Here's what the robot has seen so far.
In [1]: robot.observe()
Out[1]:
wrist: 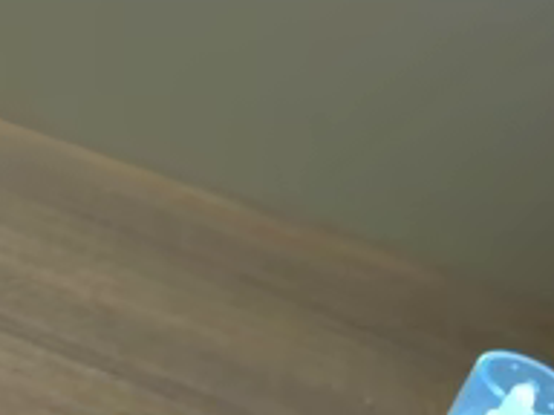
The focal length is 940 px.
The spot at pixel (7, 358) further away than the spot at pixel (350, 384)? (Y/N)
N.
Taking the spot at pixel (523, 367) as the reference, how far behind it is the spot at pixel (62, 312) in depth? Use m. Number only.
0.195
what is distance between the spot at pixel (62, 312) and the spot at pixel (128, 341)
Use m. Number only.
0.037
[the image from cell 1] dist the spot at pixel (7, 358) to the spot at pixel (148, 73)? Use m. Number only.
0.252
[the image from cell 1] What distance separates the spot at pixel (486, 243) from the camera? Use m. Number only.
0.647
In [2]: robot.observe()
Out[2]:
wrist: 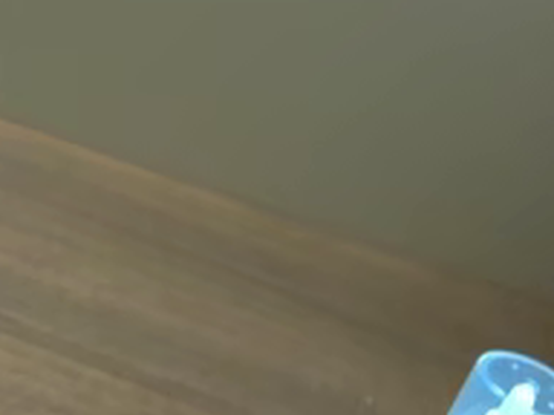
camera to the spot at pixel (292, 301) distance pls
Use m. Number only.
0.551
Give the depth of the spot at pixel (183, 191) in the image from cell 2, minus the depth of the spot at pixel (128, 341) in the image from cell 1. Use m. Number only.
0.171
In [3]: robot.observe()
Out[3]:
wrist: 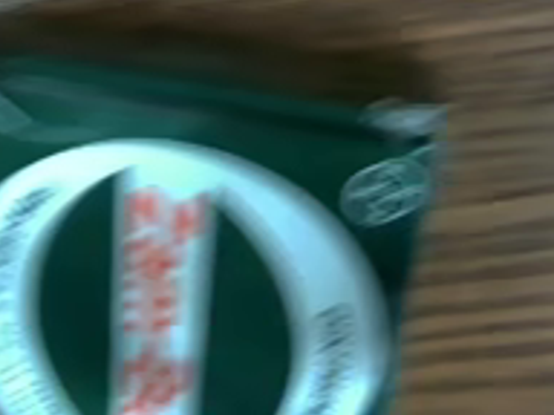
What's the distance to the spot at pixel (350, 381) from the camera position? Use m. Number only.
0.122
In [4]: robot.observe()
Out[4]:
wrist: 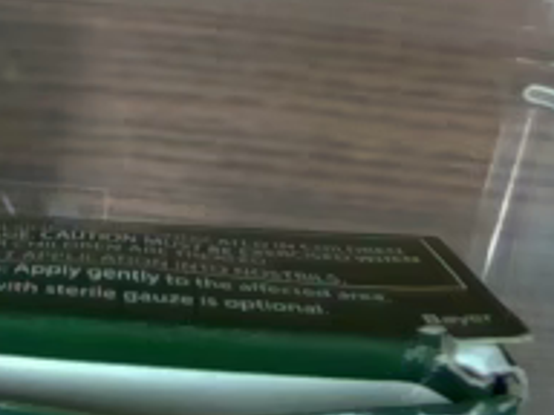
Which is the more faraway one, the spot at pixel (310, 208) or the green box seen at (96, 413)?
spot at pixel (310, 208)
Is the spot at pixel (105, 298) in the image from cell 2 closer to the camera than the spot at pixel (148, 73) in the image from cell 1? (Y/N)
Y.
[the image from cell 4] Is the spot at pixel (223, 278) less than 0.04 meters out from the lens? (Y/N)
N.
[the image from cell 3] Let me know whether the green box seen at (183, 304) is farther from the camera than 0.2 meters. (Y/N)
N.
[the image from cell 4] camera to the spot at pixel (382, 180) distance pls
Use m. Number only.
0.177
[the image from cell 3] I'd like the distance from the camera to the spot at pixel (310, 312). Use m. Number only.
0.117
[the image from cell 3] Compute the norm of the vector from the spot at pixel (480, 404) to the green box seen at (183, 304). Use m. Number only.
0.057
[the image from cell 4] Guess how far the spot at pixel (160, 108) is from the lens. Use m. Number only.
0.169
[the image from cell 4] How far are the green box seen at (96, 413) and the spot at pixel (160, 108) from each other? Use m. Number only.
0.110
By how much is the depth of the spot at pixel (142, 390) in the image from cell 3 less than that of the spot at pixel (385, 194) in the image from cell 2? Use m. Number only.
0.510
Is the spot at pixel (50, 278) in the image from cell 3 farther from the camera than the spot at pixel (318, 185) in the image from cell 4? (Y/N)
N.
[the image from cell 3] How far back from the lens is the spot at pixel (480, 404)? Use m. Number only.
0.152
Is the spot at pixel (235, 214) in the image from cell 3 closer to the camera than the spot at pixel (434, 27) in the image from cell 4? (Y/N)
Y.
